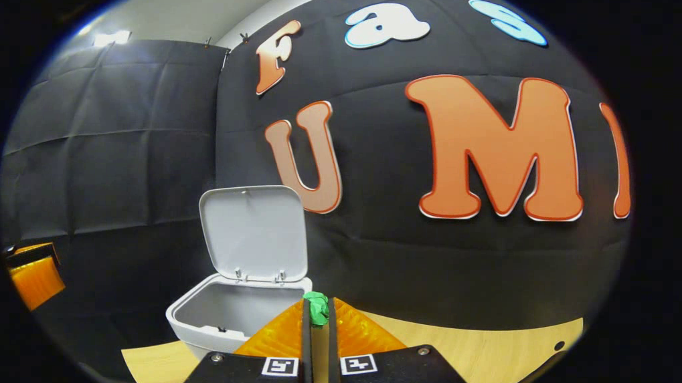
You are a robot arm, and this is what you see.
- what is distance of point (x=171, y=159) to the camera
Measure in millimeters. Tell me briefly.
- Along the camera's viewing axis, point (x=171, y=159) is 602 millimetres out.
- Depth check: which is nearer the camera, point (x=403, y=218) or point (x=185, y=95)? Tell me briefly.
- Between point (x=403, y=218) and point (x=185, y=95), the one that comes first in depth is point (x=403, y=218).
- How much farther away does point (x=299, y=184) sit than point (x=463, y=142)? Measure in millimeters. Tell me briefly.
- The range offset of point (x=299, y=184) beyond point (x=463, y=142) is 221 millimetres.
